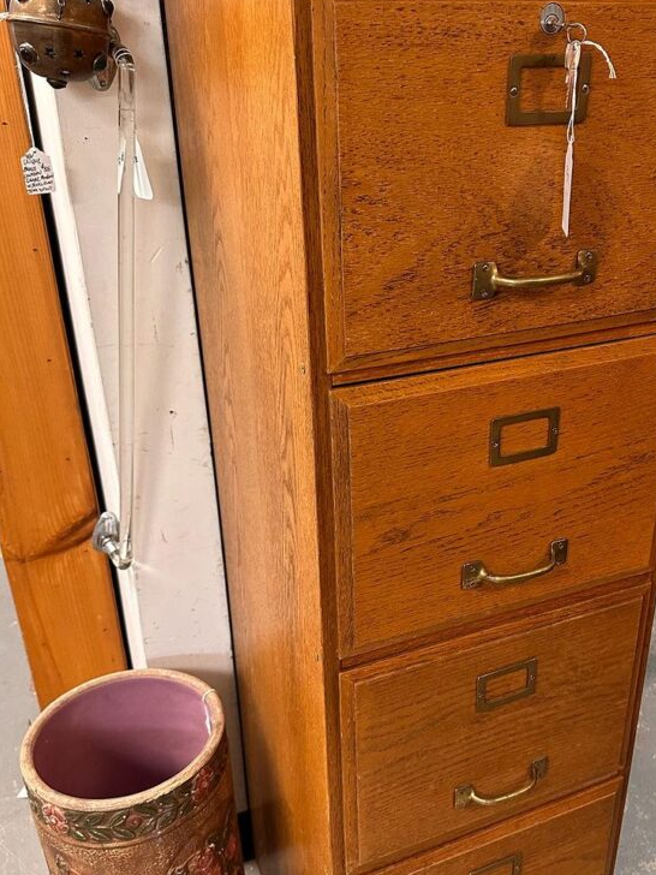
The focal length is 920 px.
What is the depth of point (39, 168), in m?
1.169
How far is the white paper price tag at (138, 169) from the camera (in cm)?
109.2
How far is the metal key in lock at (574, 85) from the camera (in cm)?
82.2
